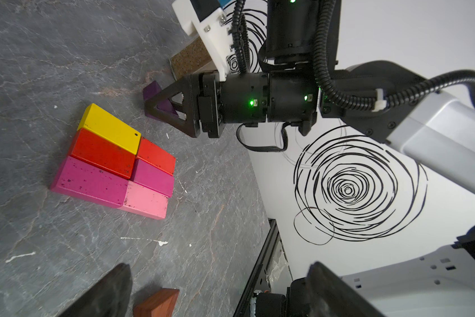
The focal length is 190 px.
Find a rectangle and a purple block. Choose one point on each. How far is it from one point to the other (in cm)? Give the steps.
Rectangle: at (91, 149), depth ≈ 18.6 cm
Purple block: at (147, 176), depth ≈ 23.7 cm
Offset in the image plane ≈ 4.6 cm
Depth offset = 23.7 - 18.6 = 5.1 cm
Total distance = √(offset in the image plane² + depth offset²) = √(4.6² + 5.1²) = 6.9 cm
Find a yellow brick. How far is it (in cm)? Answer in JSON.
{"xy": [99, 121], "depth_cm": 20.0}
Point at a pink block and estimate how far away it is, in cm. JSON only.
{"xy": [83, 182], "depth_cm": 17.4}
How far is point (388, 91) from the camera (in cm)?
16.4
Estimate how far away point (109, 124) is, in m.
0.209
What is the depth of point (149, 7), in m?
0.343
